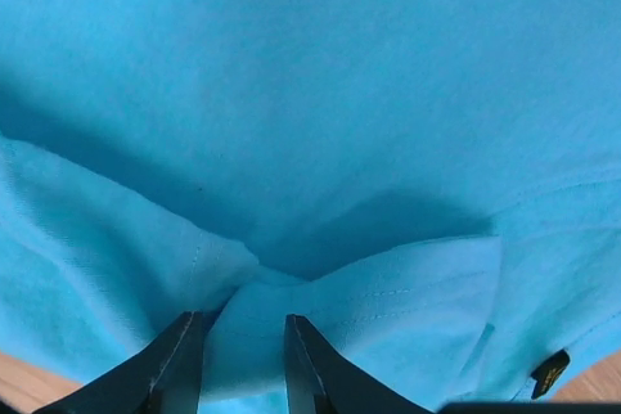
* **side shift to align with the cloth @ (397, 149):** right: 5 centimetres
* **distance camera to the cloth:** 15 centimetres
